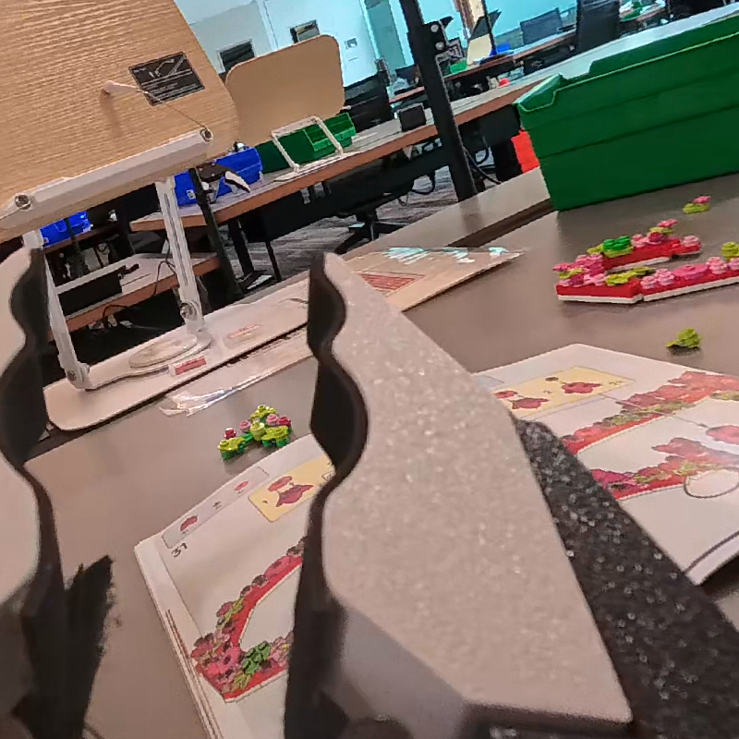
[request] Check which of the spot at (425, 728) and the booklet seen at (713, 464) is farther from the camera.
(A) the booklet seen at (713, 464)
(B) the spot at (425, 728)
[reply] A
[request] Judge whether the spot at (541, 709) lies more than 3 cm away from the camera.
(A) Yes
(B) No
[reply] A
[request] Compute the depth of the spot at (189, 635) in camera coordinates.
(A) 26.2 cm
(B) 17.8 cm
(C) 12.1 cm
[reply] A
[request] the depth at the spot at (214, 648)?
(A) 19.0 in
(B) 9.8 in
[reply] B
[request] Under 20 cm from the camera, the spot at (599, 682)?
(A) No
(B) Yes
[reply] B
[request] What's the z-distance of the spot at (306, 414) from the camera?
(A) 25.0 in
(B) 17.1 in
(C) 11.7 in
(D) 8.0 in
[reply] B
